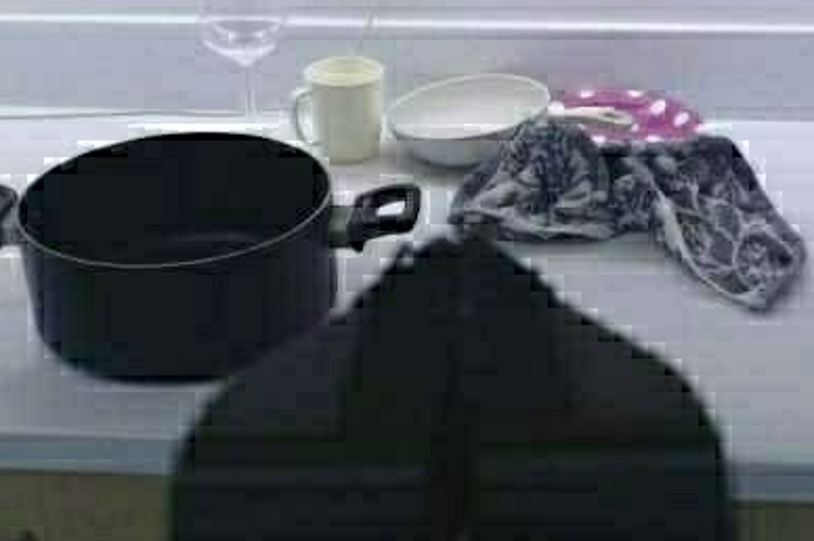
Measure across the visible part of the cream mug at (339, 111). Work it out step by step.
True size ≈ 10.2 cm
Edge pixels: (339, 55), (339, 162)
Size in pixels = 162 − 55 = 107 px
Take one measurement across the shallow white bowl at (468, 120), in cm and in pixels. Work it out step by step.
True size ≈ 15.1 cm
Edge pixels: (395, 139), (548, 100)
Size in pixels = √((548 − 395)² + (139 − 100)²) = 158 px
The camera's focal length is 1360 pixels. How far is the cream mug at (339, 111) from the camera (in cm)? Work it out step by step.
Distance from the camera = focal length × true size / size in pixels = 1360 × 10.2 / 107 = 129.6 cm
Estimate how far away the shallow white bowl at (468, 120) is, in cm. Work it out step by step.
Distance from the camera = focal length × true size / size in pixels = 1360 × 15.1 / 158 = 130.0 cm
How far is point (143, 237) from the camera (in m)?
1.099
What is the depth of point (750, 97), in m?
1.346
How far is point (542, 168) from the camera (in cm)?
114.3
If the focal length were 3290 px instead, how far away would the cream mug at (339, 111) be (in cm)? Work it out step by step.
Distance from the camera = focal length × true size / size in pixels = 3290 × 10.2 / 107 = 313.6 cm
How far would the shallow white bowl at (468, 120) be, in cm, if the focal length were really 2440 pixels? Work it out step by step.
Distance from the camera = focal length × true size / size in pixels = 2440 × 15.1 / 158 = 233.2 cm
